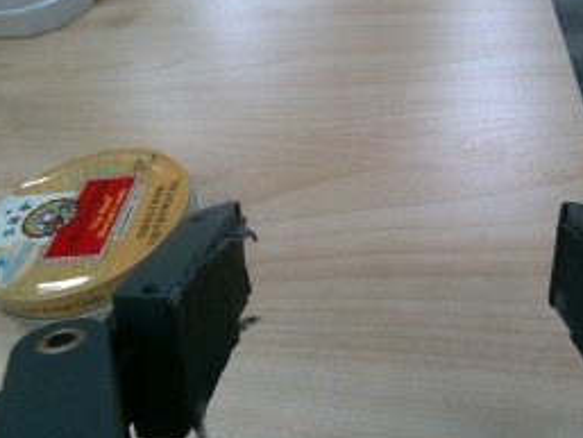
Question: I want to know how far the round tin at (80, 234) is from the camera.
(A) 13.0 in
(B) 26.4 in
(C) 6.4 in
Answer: C

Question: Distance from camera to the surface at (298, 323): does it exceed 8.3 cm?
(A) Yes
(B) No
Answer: A

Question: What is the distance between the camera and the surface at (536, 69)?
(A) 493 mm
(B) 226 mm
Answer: B

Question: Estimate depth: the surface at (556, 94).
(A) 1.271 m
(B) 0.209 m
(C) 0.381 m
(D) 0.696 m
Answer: B

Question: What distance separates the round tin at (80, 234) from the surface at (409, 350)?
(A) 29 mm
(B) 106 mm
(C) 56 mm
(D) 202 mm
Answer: B

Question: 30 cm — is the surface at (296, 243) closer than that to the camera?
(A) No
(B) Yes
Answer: B

